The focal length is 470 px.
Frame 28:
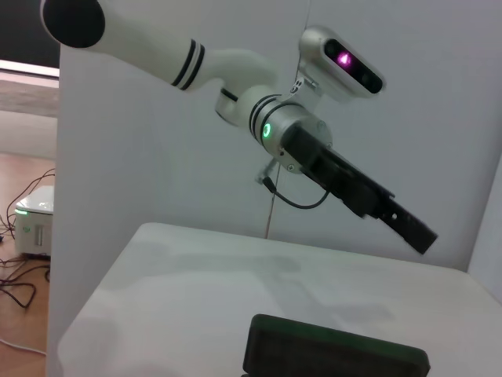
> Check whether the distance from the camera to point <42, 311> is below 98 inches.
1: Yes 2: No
1
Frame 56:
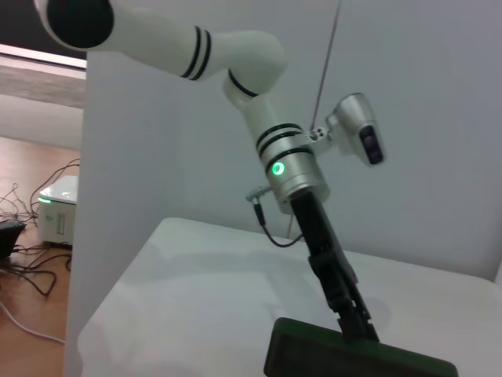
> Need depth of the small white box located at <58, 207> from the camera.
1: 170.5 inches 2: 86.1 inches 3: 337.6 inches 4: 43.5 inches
2
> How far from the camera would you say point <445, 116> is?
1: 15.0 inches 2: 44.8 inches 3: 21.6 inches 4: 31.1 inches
4
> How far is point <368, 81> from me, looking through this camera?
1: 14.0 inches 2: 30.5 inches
2
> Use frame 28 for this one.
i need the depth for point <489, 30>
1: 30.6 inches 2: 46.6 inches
1
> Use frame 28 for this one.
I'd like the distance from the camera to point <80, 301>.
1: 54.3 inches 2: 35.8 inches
2
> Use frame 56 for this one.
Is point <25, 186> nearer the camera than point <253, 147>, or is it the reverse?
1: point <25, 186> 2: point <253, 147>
2
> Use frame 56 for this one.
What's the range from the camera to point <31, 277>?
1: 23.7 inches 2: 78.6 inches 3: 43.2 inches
2
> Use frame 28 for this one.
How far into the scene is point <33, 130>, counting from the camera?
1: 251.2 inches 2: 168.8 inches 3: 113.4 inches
2
